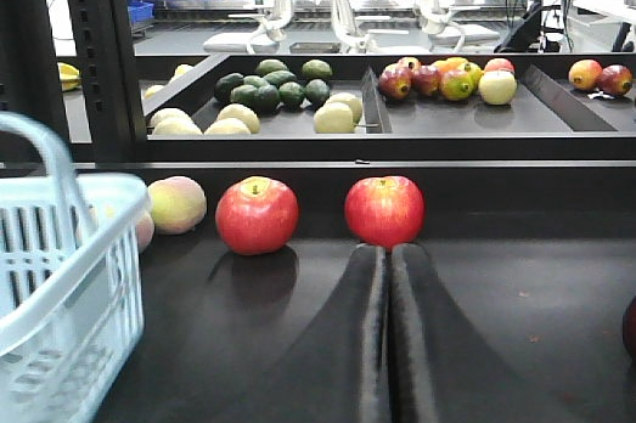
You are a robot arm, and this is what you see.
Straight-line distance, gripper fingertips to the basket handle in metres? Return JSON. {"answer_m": 0.435}
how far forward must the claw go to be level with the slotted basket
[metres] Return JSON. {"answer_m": 0.258}
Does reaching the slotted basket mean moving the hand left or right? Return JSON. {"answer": "left"}
